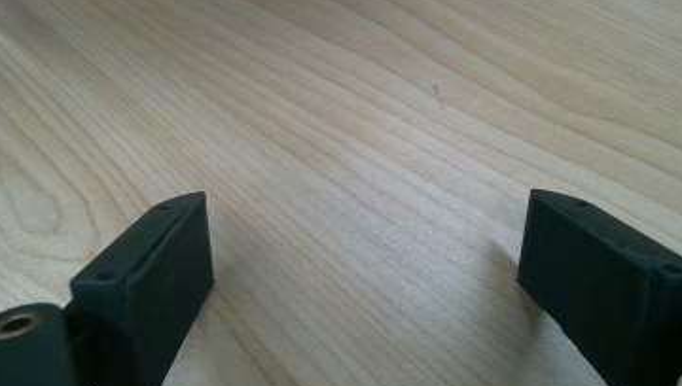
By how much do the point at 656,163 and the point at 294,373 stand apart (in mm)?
117

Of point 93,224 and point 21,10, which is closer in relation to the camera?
point 93,224

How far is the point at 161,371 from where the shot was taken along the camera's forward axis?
0.07m

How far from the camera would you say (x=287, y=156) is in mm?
119

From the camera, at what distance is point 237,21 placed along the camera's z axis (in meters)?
0.15

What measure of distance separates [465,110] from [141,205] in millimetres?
99

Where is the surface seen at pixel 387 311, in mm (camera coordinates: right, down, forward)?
(11, 28, 99)

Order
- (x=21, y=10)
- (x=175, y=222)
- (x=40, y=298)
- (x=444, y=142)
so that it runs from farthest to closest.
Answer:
(x=21, y=10)
(x=444, y=142)
(x=40, y=298)
(x=175, y=222)

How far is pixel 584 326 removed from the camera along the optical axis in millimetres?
72

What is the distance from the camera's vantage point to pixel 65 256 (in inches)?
4.07

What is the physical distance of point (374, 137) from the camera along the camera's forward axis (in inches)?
4.85

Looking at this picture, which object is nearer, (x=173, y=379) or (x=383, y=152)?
(x=173, y=379)

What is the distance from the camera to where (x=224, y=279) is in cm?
10.2

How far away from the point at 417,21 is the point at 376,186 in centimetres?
7.1

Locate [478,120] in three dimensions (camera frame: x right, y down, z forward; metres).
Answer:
(0.042, -0.023, 0.127)

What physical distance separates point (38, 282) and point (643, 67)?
19.3cm

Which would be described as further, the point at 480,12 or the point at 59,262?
the point at 480,12

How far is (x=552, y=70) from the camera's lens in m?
0.14

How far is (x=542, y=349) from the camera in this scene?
0.10 meters

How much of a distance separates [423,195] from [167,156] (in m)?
0.07

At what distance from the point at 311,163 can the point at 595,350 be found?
7.9 centimetres

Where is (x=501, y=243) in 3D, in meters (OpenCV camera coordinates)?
(0.042, 0.013, 0.108)

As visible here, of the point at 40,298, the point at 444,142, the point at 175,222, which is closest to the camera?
the point at 175,222
